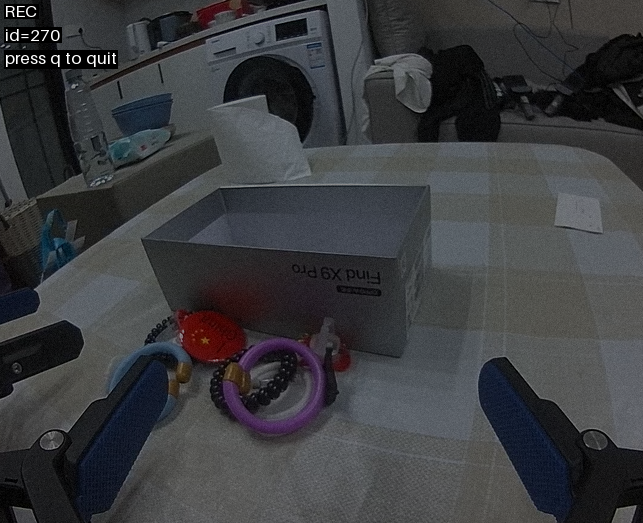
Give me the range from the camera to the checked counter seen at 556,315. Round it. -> 20 cm.
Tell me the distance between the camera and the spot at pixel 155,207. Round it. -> 51 cm.
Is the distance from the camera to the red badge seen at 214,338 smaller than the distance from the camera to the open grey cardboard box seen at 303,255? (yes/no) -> No.
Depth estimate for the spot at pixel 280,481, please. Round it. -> 14 cm.
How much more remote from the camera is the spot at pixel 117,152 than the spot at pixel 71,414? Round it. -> 43 cm.
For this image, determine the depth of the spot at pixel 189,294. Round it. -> 25 cm.
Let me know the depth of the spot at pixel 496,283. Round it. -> 24 cm.
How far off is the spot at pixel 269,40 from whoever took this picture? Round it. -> 136 cm.
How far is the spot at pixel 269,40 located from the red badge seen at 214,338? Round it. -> 151 cm.
